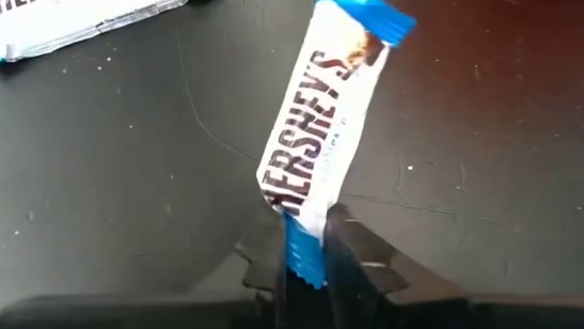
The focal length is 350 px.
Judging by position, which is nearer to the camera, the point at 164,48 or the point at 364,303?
the point at 364,303

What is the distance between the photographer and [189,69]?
0.379 ft

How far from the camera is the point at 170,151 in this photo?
0.109 m

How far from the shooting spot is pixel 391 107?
113 mm

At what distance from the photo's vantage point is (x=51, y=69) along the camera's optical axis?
116mm

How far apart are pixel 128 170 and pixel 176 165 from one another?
16mm

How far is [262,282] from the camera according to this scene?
0.061 metres

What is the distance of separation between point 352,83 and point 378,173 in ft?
0.093

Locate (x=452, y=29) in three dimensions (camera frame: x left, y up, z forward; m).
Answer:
(-0.053, 0.045, 0.118)

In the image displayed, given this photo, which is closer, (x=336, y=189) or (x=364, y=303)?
(x=364, y=303)

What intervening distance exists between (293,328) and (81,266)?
0.216ft

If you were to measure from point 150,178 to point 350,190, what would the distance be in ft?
0.205

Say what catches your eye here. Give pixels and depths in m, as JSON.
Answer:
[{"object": "candy bar", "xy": [320, 114], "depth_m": 0.105}]

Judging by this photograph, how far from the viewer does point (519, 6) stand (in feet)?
0.394

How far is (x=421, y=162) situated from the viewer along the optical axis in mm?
109

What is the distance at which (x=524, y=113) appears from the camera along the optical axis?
0.368 ft

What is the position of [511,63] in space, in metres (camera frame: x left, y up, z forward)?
(-0.071, 0.033, 0.116)

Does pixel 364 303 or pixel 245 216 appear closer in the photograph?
pixel 364 303
